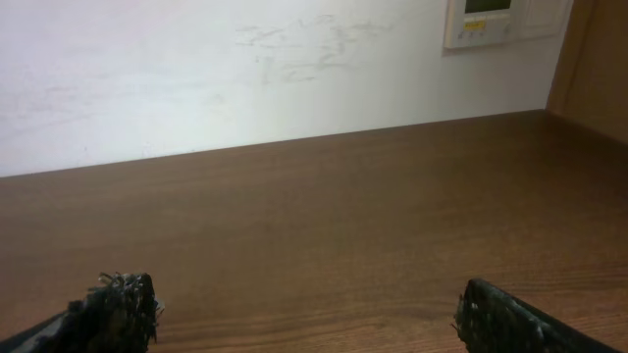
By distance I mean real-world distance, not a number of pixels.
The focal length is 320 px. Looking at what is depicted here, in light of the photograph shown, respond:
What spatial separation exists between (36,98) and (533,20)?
88.3 cm

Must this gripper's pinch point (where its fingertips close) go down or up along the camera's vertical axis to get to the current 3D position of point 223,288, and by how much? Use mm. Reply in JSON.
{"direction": "down", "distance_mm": 79}

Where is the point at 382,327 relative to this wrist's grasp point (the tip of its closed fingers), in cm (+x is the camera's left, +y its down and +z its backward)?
(-6.0, 9.3, -17.3)

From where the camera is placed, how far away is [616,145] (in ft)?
1.644

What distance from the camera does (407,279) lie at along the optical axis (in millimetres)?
308

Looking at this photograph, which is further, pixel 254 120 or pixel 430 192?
pixel 254 120

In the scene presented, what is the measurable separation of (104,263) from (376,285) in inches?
12.14

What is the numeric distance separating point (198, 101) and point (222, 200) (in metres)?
0.217

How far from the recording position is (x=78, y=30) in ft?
1.640

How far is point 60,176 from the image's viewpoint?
22.75 inches

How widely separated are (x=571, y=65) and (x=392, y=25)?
35.9 cm

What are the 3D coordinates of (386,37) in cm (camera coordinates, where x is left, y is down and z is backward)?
(-13.2, -24.3, -55.9)

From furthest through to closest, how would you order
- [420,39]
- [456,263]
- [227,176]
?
[420,39] → [227,176] → [456,263]

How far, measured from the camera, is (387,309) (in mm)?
281

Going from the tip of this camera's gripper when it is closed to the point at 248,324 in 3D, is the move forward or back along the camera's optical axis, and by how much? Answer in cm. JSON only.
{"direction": "forward", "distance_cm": 18.6}

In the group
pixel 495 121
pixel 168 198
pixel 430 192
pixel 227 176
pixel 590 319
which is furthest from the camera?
pixel 495 121

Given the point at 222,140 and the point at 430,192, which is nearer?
the point at 430,192

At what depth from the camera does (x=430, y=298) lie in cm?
28.7

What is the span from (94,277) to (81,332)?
0.349 meters

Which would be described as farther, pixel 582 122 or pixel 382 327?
pixel 582 122

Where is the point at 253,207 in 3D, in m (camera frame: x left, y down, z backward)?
(0.079, 0.044, -0.439)

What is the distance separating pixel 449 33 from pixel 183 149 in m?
0.535

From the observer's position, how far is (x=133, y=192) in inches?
19.72

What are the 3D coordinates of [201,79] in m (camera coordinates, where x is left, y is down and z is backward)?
(0.192, -0.168, -0.557)

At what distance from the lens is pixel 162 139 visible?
1.968 feet

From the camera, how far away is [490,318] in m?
0.081

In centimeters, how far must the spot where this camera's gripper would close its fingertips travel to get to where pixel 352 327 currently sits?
20.1
